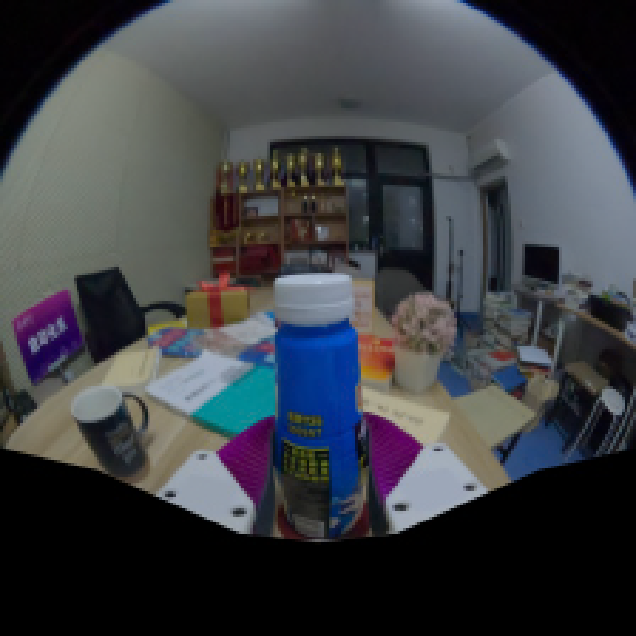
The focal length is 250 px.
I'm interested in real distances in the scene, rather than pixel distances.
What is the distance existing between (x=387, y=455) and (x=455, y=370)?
2.346m

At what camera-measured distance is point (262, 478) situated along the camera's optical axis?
79 millimetres

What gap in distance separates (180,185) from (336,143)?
2233mm

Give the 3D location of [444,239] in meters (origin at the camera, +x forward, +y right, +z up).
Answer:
(3.212, 1.842, 1.133)

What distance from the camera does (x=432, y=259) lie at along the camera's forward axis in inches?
129.75

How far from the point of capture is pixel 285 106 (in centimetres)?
252.7

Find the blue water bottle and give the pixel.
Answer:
(319, 398)

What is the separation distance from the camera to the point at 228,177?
290.5 cm

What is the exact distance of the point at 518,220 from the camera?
6.680 feet

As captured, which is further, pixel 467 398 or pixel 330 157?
pixel 330 157

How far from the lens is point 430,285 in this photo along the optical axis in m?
3.427

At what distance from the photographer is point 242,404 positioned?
356 millimetres

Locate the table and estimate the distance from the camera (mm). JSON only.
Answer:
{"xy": [180, 444], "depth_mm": 267}

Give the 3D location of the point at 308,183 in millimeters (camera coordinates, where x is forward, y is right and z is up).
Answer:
(2855, -148, 1710)

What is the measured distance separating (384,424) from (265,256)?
10.421 feet

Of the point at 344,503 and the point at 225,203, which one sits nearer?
the point at 344,503

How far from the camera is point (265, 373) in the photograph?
1.516 feet

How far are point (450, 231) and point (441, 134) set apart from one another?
1.673 m

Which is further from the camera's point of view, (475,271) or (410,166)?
(475,271)
